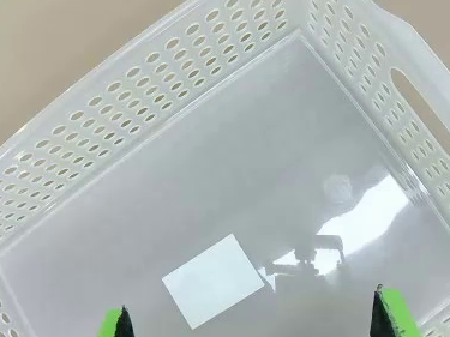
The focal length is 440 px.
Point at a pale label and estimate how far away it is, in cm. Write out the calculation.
Position in the image: (213, 281)
Edge pixels: (177, 304), (249, 259)
Span in pixels = √((249 − 177)² + (304 − 259)²) = 85 px
Real span ≈ 5.0 cm
Distance = focal length × real span ÷ span in pixels = 440 × 5.0 ÷ 85 = 25.9 cm
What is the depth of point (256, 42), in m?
0.24
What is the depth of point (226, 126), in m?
0.25
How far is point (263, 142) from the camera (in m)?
0.25
